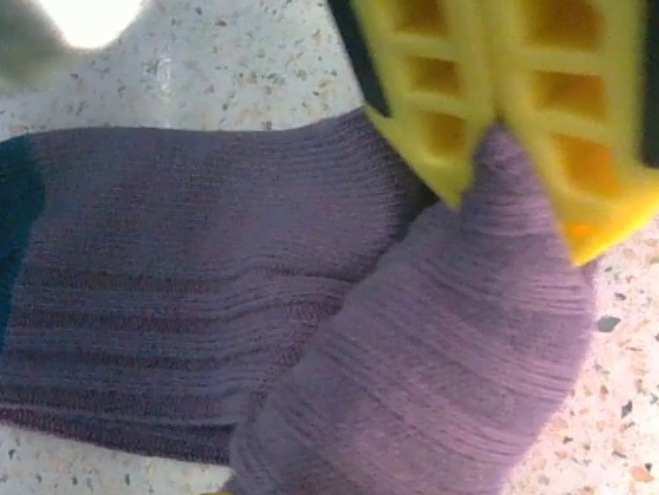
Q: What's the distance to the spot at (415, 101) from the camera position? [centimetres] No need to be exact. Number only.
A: 11
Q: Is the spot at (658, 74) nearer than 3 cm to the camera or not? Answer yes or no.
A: no
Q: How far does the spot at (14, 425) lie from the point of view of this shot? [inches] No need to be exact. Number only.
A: 7
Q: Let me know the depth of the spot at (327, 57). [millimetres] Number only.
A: 174
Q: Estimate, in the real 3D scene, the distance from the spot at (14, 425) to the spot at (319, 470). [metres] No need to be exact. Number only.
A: 0.11
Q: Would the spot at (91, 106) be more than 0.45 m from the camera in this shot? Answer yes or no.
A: no
